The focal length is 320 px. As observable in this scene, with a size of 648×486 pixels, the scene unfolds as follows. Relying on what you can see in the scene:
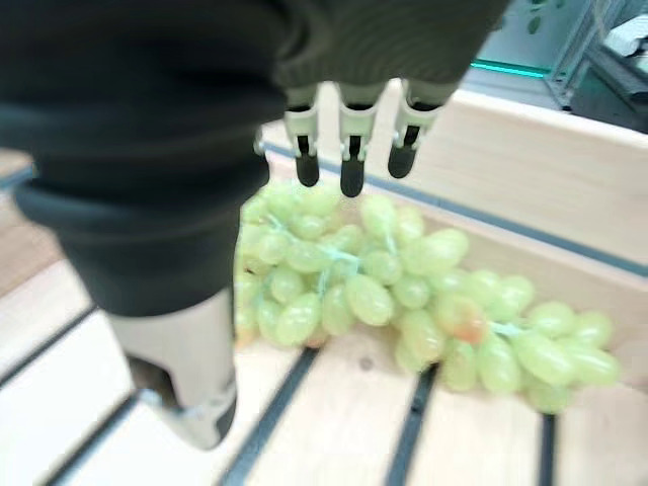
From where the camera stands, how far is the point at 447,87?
89 millimetres

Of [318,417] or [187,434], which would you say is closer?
[187,434]

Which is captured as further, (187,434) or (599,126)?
(599,126)

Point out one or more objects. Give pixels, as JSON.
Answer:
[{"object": "grapes", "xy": [404, 295]}]

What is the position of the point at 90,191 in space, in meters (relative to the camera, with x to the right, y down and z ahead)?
(-0.033, -0.010, 0.049)

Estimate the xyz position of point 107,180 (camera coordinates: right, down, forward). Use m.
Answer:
(-0.030, -0.012, 0.048)

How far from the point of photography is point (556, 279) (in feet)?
0.69

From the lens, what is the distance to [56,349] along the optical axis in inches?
8.55

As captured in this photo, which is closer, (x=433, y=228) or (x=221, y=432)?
(x=221, y=432)

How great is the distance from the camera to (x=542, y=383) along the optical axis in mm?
196

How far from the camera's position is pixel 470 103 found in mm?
171

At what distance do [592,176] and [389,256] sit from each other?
0.12 metres

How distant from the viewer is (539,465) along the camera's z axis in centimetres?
18.2

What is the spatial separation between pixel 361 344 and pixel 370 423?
0.168 feet

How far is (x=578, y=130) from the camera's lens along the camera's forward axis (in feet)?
0.53

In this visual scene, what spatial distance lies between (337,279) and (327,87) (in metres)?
0.12

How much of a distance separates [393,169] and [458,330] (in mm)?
106

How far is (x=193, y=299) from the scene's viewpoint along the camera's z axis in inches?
2.47
